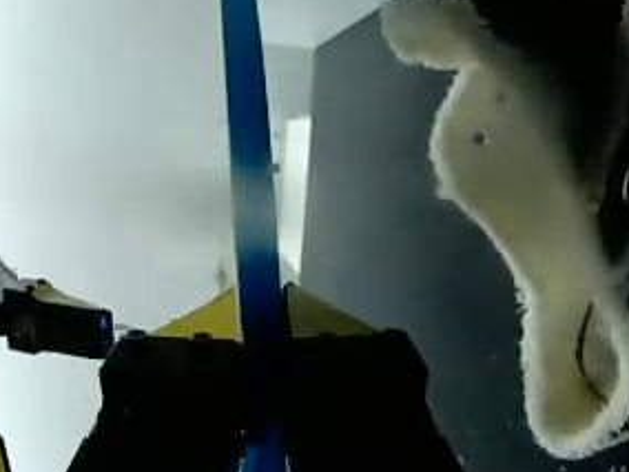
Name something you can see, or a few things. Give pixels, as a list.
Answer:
- insole (246, 262)

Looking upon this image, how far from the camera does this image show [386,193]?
44.7cm

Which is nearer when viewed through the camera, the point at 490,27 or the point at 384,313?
the point at 490,27

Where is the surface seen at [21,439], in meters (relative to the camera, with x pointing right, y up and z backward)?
(-1.108, -0.901, -1.490)

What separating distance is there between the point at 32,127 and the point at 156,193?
483 millimetres

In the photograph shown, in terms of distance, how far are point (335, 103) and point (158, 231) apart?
1.053 metres

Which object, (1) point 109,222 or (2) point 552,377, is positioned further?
(1) point 109,222

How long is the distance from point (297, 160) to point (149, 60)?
584mm

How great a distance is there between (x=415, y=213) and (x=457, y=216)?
6.6cm

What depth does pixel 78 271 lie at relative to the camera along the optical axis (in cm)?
144.8

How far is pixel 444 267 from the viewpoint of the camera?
1.132ft

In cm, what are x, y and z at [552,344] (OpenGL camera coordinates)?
(9.6, -4.9, -17.0)

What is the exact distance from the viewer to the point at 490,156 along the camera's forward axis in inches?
6.22

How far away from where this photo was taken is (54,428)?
1.513 m

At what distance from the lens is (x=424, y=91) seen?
37.0 cm

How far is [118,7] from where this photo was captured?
4.254 feet

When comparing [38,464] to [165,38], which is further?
[38,464]

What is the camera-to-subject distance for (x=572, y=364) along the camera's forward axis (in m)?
0.174
